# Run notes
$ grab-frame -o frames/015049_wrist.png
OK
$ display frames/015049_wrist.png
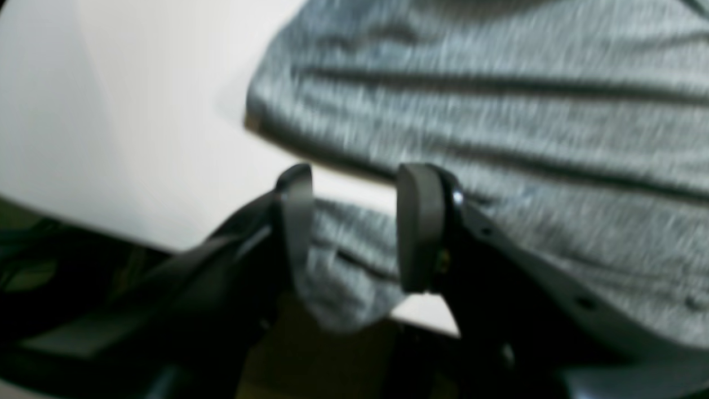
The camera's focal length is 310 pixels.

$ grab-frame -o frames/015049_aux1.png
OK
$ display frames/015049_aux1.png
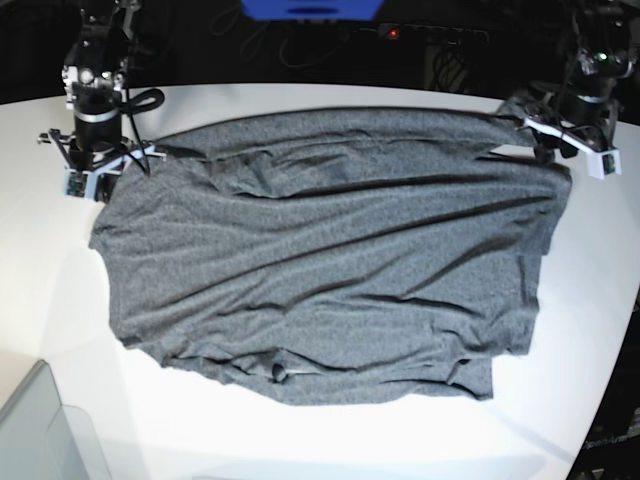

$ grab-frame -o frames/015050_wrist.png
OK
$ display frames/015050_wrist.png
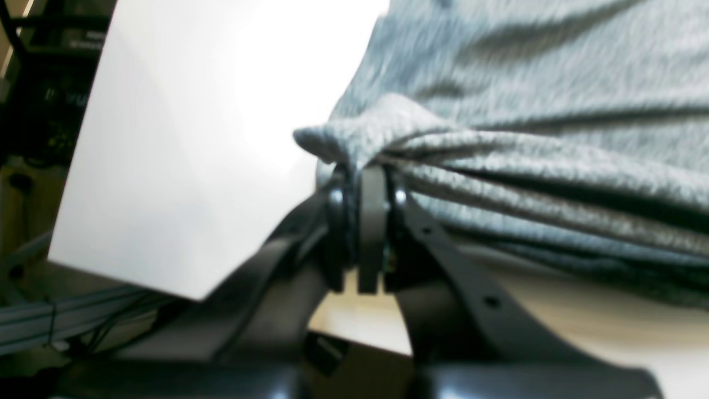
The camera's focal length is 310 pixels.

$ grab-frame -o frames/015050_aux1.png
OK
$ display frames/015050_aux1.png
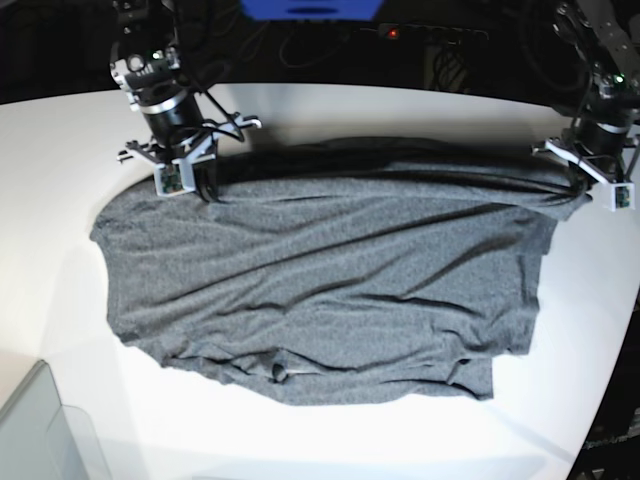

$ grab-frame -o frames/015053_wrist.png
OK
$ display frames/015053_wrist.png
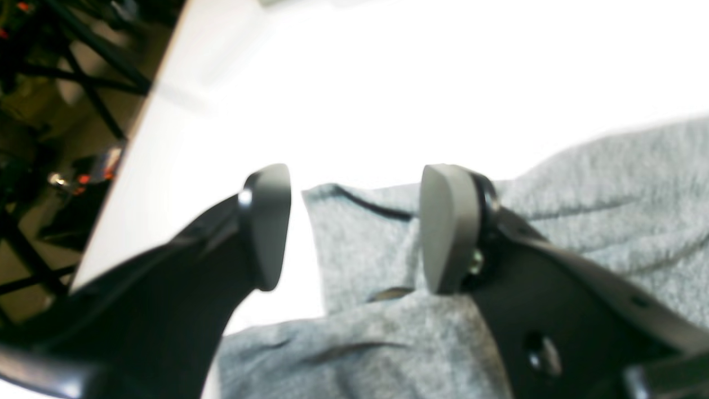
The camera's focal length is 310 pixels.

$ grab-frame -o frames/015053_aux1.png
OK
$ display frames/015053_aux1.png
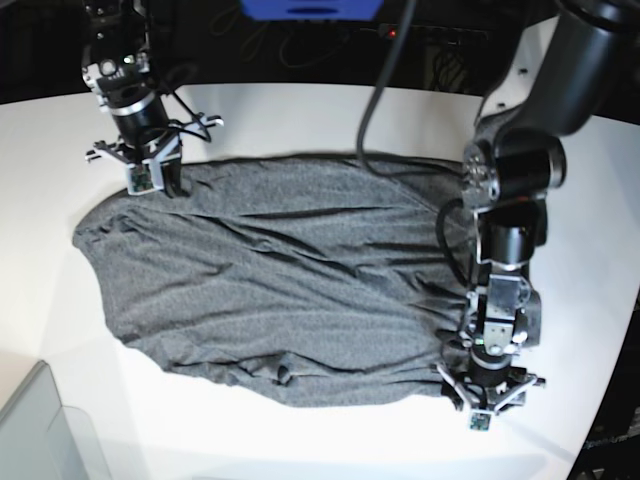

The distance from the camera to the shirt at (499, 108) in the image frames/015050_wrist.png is 19 centimeters.
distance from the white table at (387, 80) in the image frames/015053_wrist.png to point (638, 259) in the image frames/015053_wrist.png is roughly 23 centimeters
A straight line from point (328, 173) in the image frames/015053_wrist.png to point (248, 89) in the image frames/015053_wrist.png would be 17 centimeters long.
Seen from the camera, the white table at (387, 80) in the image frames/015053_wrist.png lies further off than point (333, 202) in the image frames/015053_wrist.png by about 5 centimeters.
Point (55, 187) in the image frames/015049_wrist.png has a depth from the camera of 20 centimeters.
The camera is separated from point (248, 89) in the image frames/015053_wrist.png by 36 centimeters.
